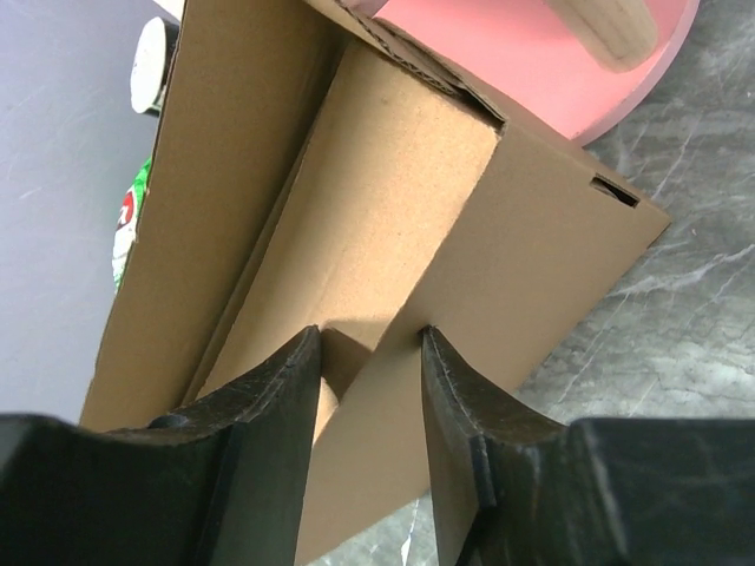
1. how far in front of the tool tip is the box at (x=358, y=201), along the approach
Approximately 1.0 in.
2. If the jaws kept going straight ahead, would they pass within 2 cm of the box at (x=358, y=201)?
No.
